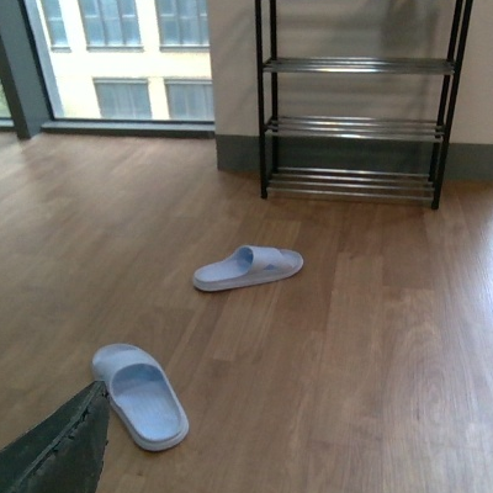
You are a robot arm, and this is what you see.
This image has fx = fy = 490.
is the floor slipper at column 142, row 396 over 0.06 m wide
yes
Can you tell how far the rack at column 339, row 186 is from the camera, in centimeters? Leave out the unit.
151.7
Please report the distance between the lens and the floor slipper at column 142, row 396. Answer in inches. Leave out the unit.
29.9
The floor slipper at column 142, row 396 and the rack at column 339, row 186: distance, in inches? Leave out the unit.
38.8
